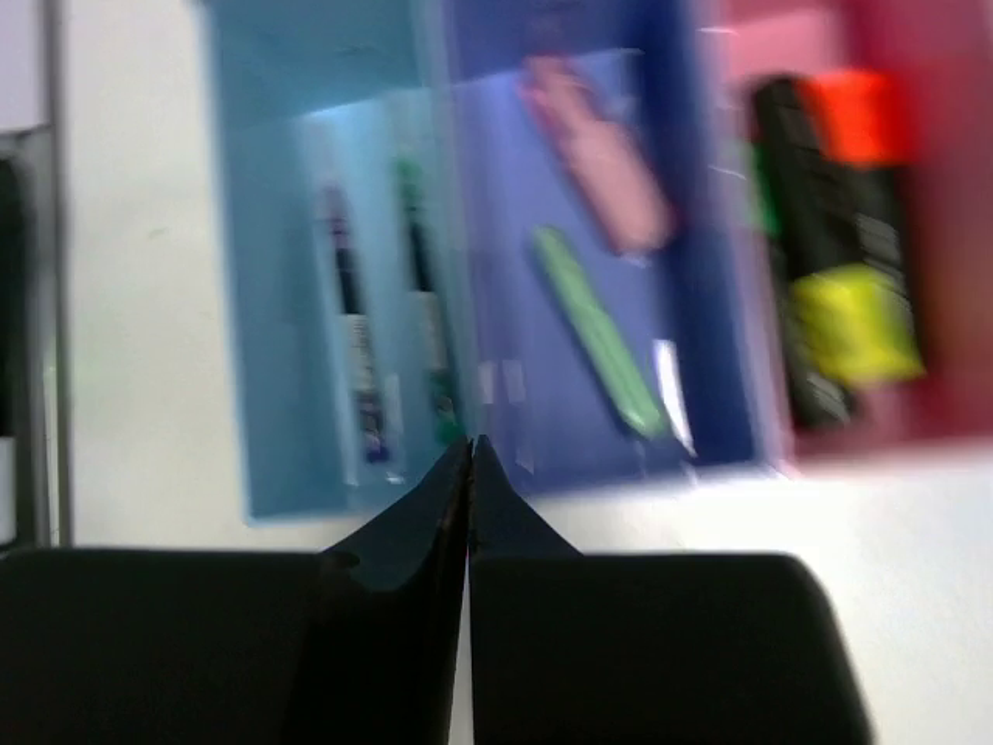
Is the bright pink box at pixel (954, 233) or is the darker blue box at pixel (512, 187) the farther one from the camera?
The darker blue box.
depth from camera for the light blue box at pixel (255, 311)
0.192 m.
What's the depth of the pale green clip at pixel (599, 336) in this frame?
0.209 m.
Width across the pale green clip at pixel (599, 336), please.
0.014 m.
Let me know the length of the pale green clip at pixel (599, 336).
0.086 m.
